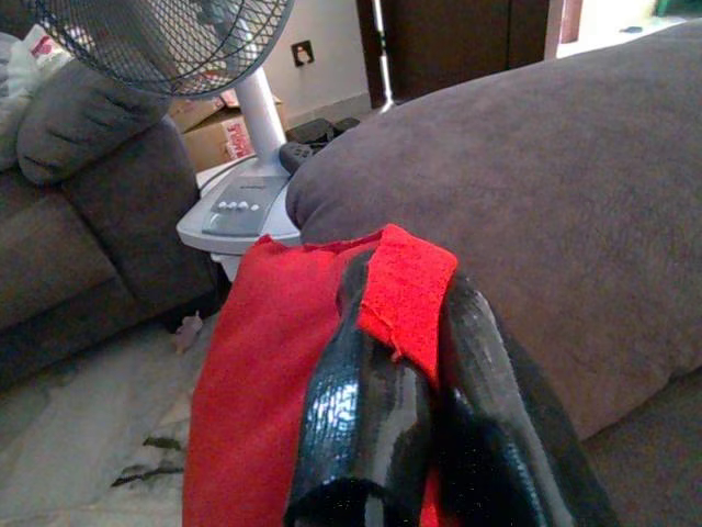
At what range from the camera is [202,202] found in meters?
0.687

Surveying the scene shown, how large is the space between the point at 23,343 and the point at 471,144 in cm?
91.3

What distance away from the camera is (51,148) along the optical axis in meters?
0.683

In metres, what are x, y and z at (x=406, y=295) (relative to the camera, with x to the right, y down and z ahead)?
(0.008, 0.006, 0.065)

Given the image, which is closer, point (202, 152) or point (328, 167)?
point (328, 167)

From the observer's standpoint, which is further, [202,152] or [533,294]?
[202,152]

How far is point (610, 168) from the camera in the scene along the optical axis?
0.820ft

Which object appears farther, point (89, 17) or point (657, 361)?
point (89, 17)

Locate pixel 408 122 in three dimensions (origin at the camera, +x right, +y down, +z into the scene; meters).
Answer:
(0.041, -0.094, 0.306)

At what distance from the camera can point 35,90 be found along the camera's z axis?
0.774 meters

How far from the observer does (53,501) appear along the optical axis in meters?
0.742

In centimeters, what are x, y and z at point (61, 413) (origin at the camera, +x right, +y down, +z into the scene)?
(-56.5, 30.5, 86.8)

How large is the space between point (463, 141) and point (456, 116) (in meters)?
0.029

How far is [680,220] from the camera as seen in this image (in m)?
0.240

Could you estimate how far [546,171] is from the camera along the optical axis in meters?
0.251

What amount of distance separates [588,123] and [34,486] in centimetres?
97.7

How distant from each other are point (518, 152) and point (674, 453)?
180 mm

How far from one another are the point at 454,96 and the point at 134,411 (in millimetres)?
821

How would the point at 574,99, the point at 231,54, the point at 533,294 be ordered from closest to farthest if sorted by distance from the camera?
the point at 533,294 < the point at 574,99 < the point at 231,54

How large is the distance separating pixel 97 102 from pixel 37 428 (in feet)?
2.068

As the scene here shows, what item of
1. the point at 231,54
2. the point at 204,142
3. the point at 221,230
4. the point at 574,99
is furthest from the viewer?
the point at 204,142

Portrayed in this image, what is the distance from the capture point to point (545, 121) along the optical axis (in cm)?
27.4

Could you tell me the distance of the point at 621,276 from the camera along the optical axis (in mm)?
229
